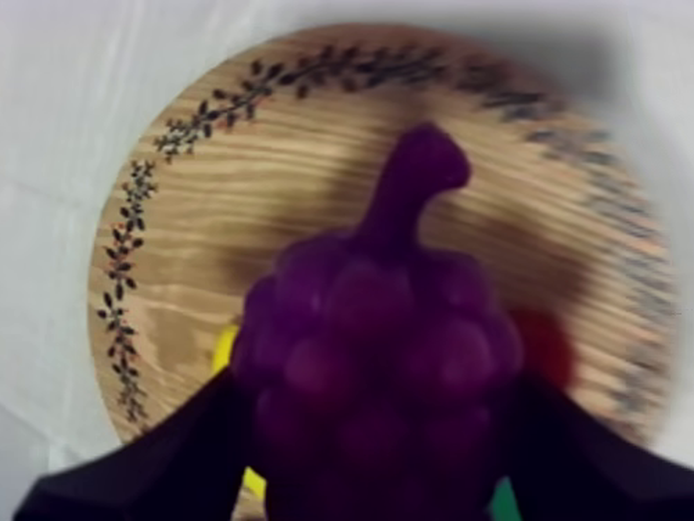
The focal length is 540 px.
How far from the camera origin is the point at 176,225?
27.0cm

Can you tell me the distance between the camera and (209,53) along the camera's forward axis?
25.9cm

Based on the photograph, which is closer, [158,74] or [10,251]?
[158,74]

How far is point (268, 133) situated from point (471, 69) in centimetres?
9.9

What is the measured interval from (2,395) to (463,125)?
372mm

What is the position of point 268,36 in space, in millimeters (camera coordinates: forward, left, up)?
(250, 41, 111)

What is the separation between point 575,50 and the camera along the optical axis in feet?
0.709

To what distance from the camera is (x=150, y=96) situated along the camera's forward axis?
0.891 feet

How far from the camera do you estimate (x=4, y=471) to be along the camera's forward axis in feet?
1.172

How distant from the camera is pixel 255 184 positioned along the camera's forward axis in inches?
10.12

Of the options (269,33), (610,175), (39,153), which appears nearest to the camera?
(610,175)

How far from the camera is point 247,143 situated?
0.833 feet

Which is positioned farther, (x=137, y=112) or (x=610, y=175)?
(x=137, y=112)

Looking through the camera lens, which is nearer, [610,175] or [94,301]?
[610,175]

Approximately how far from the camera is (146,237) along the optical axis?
27.5 centimetres

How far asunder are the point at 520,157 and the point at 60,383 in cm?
31.3

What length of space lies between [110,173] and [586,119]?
251mm

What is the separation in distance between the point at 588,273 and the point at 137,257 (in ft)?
0.745

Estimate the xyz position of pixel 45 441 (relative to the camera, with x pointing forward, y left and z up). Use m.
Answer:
(0.334, 0.224, -0.130)

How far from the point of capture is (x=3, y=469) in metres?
0.357

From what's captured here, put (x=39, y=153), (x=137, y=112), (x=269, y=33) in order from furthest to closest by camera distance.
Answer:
(x=39, y=153) > (x=137, y=112) > (x=269, y=33)

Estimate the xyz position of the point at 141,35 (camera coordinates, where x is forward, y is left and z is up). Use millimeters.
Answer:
(267, 117, 125)

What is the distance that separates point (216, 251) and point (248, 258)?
0.018 metres
